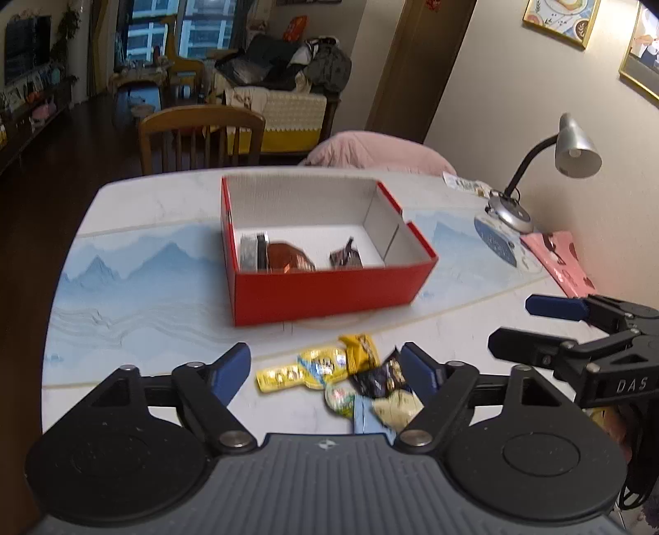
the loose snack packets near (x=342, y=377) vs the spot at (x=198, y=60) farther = The spot at (x=198, y=60)
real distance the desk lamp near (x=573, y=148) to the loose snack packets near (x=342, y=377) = 737 mm
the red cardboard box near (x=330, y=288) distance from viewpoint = 378 mm
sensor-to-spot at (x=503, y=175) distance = 1015 mm
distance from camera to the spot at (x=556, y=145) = 574 mm
